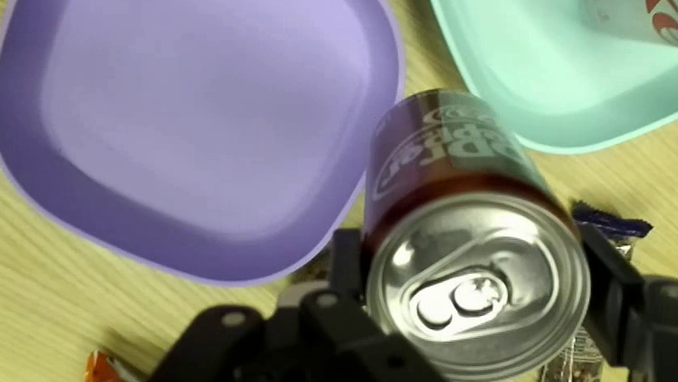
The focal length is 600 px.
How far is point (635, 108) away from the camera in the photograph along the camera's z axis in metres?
0.33

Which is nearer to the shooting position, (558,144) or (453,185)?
(453,185)

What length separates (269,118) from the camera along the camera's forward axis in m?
0.32

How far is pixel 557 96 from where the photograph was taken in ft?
1.08

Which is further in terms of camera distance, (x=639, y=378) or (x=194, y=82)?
(x=194, y=82)

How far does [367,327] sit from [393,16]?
0.671 feet

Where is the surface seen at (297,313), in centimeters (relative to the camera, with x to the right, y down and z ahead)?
(-0.9, 2.6, 12.6)

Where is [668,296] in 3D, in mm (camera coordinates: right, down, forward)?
(69, 22, 122)

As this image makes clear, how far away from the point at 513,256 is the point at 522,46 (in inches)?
8.14

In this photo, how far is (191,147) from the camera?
32.6 centimetres

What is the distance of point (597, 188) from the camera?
0.35m

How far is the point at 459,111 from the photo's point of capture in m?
0.19

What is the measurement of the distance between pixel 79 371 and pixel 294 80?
8.69 inches

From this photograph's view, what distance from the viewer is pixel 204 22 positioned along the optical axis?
1.005 ft

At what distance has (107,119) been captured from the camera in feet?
1.05

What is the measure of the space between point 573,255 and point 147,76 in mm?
243

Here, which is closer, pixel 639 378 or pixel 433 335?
pixel 639 378

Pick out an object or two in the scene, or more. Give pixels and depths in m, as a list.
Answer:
- teal tray [522,16]: 0.314 m
- purple plate [211,72]: 0.314 m
